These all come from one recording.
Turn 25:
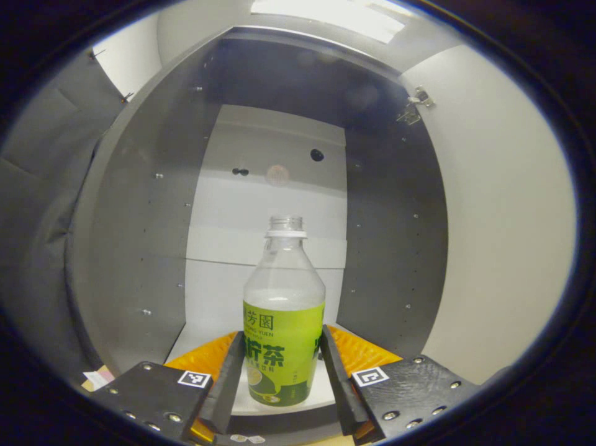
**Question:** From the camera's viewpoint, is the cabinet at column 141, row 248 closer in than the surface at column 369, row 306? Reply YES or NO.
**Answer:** YES

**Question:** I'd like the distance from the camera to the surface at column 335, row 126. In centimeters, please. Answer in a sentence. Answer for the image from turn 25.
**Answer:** It's about 53.8 centimeters away.

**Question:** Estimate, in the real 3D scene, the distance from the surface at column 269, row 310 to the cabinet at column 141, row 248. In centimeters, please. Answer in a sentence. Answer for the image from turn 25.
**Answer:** That's roughly 15.1 centimeters.

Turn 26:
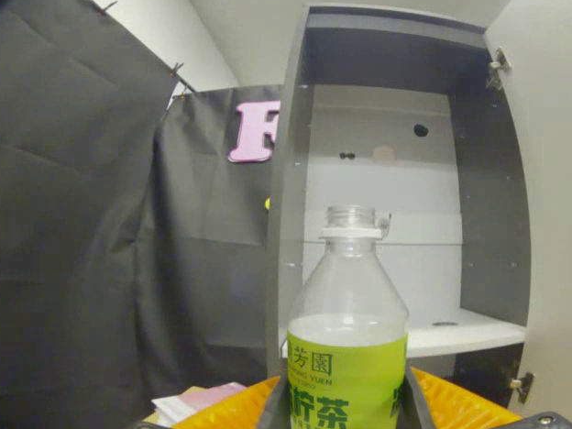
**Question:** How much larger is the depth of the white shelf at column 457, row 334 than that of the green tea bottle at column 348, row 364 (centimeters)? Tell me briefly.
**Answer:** About 25.5 centimeters further away.

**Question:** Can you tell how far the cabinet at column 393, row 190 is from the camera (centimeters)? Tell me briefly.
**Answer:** 62.7 centimeters.

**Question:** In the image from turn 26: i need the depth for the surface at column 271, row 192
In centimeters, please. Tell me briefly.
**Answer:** Roughly 35.5 centimeters from the viewpoint.

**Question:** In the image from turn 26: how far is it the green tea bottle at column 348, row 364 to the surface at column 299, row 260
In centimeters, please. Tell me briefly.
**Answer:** Roughly 42.5 centimeters in a straight line.

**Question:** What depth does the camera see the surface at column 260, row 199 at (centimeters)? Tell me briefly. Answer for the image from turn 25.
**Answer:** 41.7 centimeters.

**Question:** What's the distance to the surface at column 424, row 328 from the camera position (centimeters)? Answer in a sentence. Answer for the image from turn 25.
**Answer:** The depth is 20.8 centimeters.

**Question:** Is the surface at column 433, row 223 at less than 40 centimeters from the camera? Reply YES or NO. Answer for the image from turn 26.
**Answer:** NO

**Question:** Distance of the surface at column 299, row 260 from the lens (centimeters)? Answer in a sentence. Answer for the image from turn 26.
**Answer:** It's 52.4 centimeters away.

